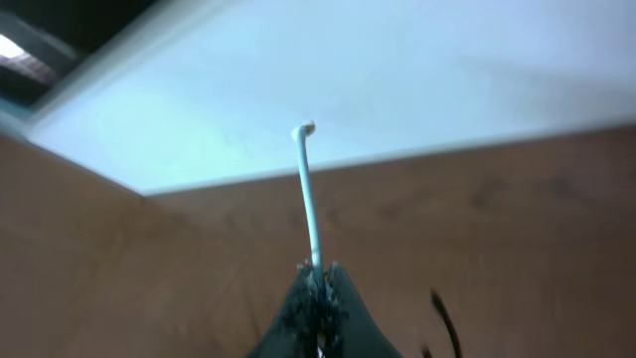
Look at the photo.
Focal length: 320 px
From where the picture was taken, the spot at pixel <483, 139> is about 47 centimetres away.
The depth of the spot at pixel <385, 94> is 44 centimetres.
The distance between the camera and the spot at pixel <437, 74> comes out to 39 centimetres.
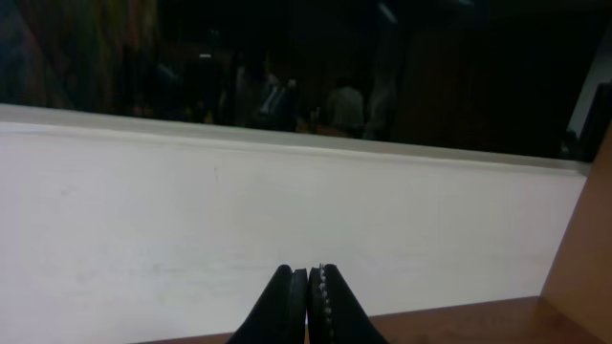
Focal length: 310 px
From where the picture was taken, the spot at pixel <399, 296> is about 69 centimetres away.
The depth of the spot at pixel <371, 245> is 62 centimetres.
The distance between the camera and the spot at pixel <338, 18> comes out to 58 centimetres.
